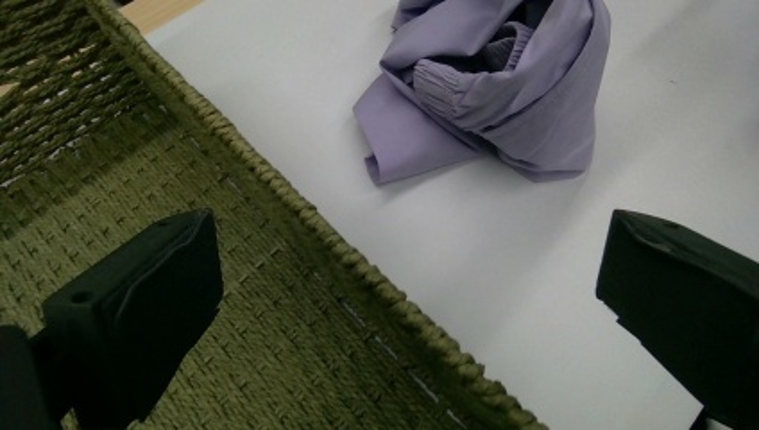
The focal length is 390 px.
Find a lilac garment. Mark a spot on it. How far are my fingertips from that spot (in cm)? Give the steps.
Where the fingertips would meet: pixel (414, 222), depth: about 11.2 cm
Lilac garment: pixel (486, 85), depth: about 18.5 cm
Ahead = object depth - fingertip depth = 18.5 - 11.2 = 7.3 cm
Right of the fingertips: about 4.1 cm
Down from the fingertips: about -6.4 cm
Total distance = sqrt(ahead^2 + right^2 + down^2) = sqrt(7.3^2 + 4.1^2 + (-6.4)^2) = 10.5 cm
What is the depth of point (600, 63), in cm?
19.4
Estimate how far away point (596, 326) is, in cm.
21.8
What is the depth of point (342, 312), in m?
0.228
